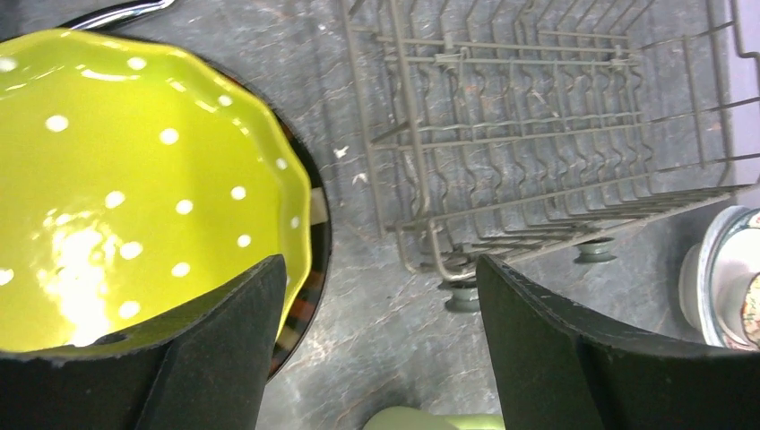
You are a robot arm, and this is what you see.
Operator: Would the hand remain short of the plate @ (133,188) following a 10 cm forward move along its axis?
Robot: no
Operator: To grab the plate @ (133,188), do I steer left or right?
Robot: Should be left.
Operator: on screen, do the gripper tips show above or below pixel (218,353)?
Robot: The gripper tips appear above pixel (218,353) in the camera image.
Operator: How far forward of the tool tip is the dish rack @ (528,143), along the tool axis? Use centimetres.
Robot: I'd say 20.6 cm.
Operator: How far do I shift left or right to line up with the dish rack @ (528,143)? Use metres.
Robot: I'd say 0.139 m right.
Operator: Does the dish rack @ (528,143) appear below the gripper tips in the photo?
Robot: No.
